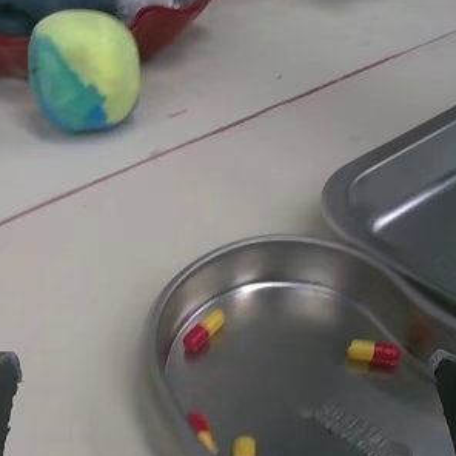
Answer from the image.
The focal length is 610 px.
**Where in the image can you see a yellow-green ball? Return JSON.**
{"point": [85, 71]}

**How far is the red bowl at column 13, row 51 from where the picture was taken, in centimeters? A rough figure will do. Return JSON.**
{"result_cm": 39}

